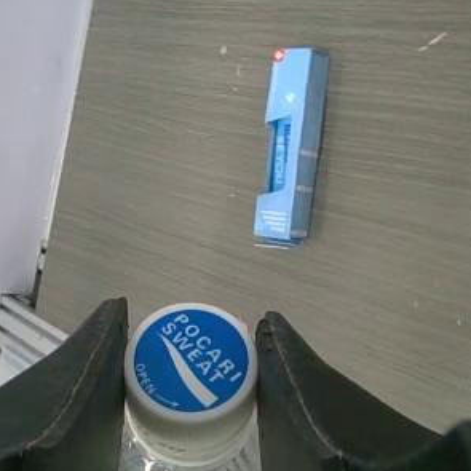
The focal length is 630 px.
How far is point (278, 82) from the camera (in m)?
0.529
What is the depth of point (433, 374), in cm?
47.3
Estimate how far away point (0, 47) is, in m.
0.745
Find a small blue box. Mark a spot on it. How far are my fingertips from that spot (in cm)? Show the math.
Where the fingertips would meet: pixel (191, 324), depth ≈ 14.9 cm
Small blue box: pixel (299, 88), depth ≈ 51.7 cm
Ahead = object depth - fingertip depth = 51.7 - 14.9 = 36.8 cm
Right of the fingertips ≈ 8.2 cm
Down from the fingertips ≈ -15.0 cm
Distance = √(ahead² + right² + down²) = √(36.8² + 8.2² + (-15.0)²) = 40.6 cm
